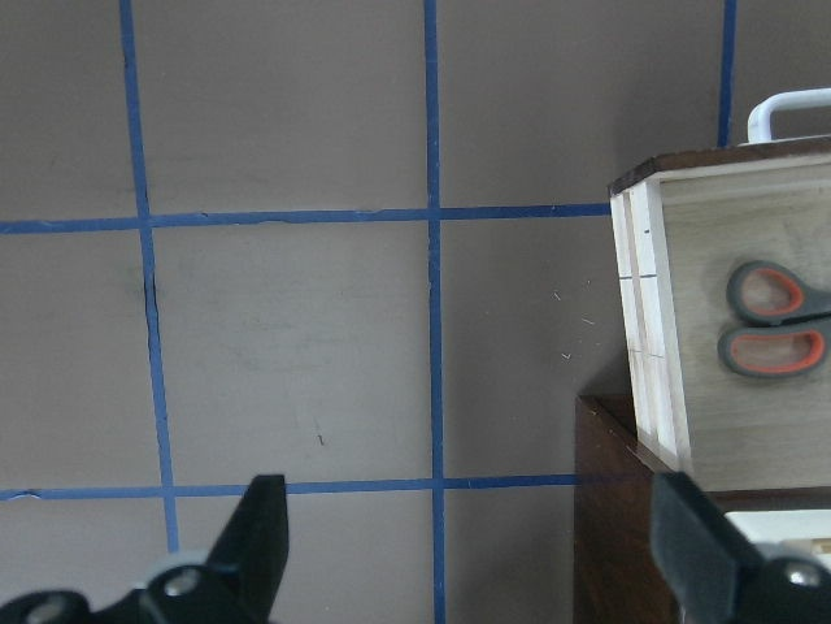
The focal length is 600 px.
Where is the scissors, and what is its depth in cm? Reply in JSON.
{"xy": [786, 345], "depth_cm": 39.6}
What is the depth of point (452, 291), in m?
0.512
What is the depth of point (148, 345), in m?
0.515
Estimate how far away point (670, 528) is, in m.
0.137
